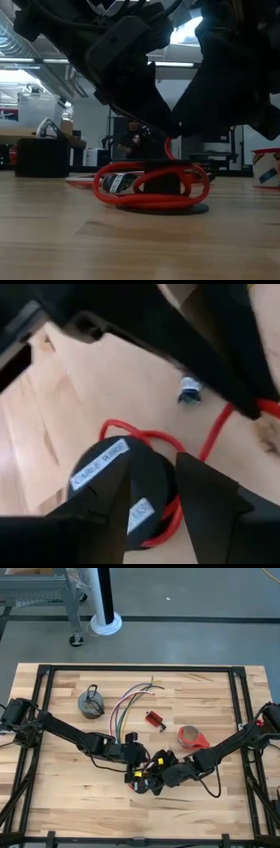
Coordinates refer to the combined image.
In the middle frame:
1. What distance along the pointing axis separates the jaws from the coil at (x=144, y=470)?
2.5cm
